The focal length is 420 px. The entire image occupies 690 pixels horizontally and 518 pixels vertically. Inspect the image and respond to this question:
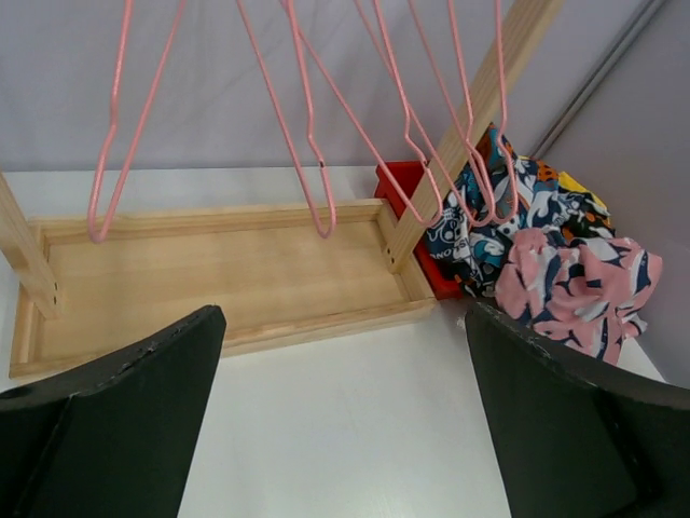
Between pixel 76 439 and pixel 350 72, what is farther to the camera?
pixel 350 72

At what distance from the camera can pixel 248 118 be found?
2.407 ft

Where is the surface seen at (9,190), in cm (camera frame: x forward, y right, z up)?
(41.7, -34.0, 7.2)

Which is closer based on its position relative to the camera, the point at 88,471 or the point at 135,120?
the point at 88,471

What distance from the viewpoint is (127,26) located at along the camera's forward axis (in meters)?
0.538

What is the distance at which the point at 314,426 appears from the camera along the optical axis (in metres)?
0.565

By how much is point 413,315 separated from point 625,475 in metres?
0.633

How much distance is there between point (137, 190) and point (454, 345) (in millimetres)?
597

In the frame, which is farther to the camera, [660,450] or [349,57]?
[349,57]

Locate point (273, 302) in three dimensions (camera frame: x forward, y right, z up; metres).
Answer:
(0.653, -0.117, -0.062)

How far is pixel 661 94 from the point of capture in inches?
31.83

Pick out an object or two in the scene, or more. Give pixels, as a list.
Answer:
- red tray [405, 186]

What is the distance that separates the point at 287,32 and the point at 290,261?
1.160 feet

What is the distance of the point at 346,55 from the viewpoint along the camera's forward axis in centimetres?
69.6

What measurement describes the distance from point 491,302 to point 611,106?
1.804 feet

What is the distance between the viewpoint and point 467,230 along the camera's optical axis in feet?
2.137

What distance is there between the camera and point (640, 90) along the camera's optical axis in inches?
33.09

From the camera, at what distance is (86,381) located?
0.079m
